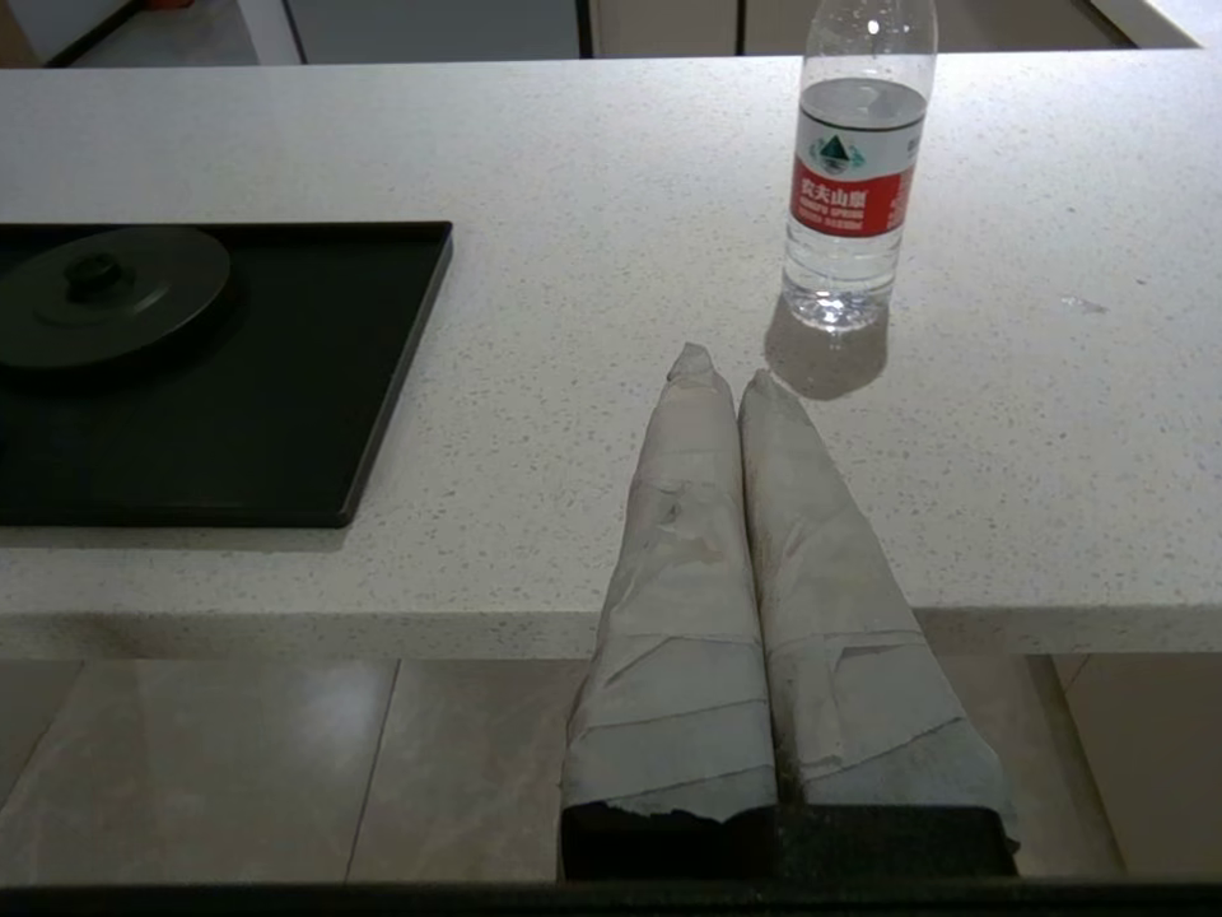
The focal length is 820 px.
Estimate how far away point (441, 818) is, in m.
1.084
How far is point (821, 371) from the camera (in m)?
0.435
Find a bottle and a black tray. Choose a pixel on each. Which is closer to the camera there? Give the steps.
Bottle: pixel (872, 36), depth ~ 35.9 cm
Black tray: pixel (228, 441), depth ~ 40.9 cm
Comparison: 35.9 < 40.9
Answer: bottle
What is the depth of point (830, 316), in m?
0.452
